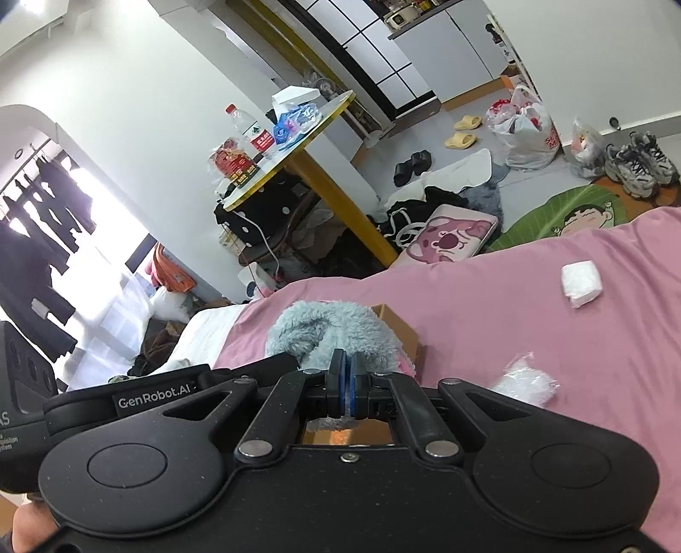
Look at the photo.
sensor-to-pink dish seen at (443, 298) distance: no pink dish in view
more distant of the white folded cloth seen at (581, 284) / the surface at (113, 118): the surface at (113, 118)
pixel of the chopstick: not visible
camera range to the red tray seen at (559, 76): red tray not found
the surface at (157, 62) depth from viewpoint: 1.099m
